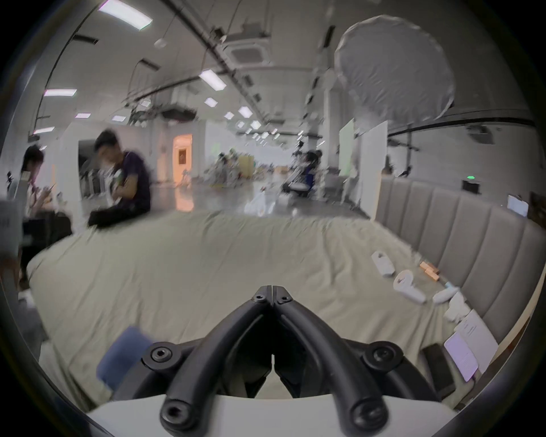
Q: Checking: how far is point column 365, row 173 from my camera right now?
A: Close to 116.9 inches.
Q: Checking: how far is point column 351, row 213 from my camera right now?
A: Close to 120.7 inches.
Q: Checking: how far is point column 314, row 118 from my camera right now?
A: Close to 245.0 inches.
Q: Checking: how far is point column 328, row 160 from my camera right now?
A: Close to 210.2 inches.
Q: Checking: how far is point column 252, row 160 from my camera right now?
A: Close to 268.0 inches.
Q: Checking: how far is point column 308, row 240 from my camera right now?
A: Close to 28.0 inches.
